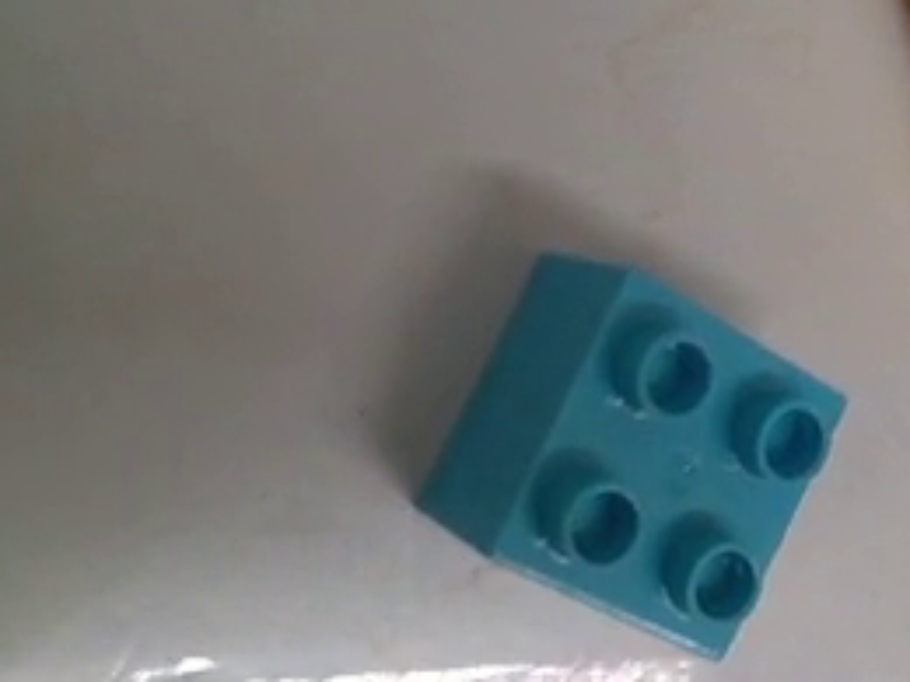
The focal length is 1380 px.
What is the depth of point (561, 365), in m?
0.136
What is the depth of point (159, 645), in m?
0.140
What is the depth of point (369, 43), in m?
0.139
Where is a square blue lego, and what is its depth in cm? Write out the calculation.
Location: (635, 452)
Edges: (484, 373), (785, 523)
Size in pixels = √((785 - 484)² + (523 - 373)²) = 336 px
True size ≈ 3.5 cm
Distance from the camera = focal length × true size / size in pixels = 1380 × 3.5 / 336 = 14.4 cm
